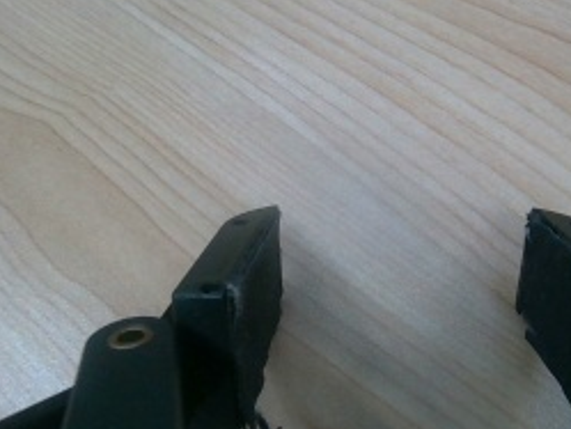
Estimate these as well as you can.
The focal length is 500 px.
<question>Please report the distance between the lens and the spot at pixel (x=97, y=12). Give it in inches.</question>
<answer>Around 6.6 inches.</answer>
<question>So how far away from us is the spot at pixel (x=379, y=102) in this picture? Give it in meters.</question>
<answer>Around 0.136 meters.</answer>
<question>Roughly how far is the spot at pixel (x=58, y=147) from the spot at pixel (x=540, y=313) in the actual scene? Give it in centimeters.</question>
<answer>Around 12.5 centimeters.</answer>
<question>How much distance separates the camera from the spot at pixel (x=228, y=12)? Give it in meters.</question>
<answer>Around 0.161 meters.</answer>
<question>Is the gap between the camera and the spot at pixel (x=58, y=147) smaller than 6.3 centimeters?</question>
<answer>No.</answer>
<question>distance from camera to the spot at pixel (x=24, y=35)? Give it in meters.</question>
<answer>Around 0.165 meters.</answer>
